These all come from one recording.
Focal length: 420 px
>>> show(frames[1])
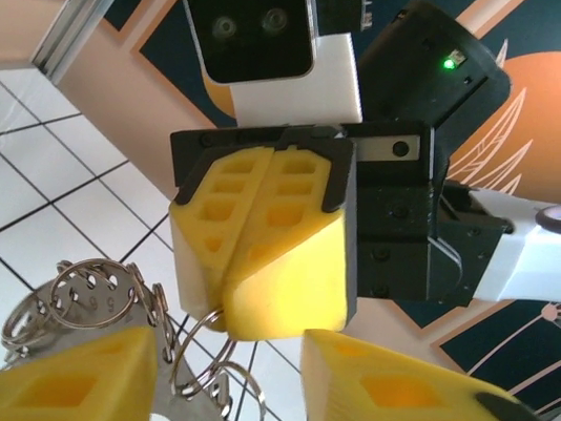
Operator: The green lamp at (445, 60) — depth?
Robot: about 19.6 cm
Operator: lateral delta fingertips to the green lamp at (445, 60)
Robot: right by 10.4 cm
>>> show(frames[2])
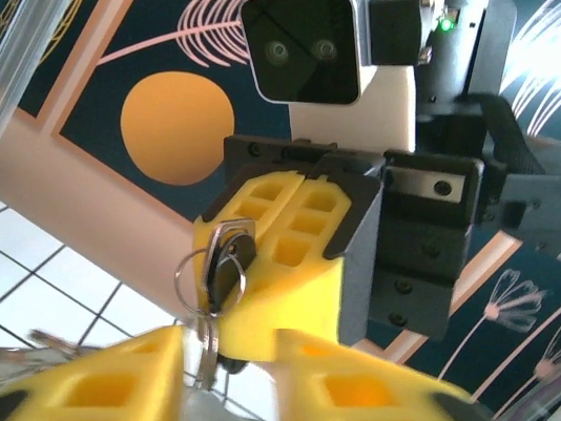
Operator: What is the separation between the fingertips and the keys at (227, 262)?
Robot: about 2.5 cm
